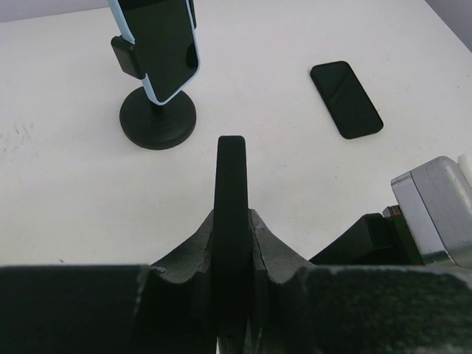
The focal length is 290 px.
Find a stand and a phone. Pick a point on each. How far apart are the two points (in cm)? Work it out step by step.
Stand: at (155, 127), depth ≈ 41.4 cm
Phone: at (351, 108), depth ≈ 47.9 cm
Gap in the image plane ≈ 31.0 cm
Depth gap = 47.9 - 41.4 = 6.5 cm
Straight-line distance = √(gap in the image plane² + depth gap²) = √(31.0² + 6.5²) = 31.7 cm
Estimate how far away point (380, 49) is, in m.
0.56
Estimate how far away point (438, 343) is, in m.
0.03
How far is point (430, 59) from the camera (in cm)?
56.2
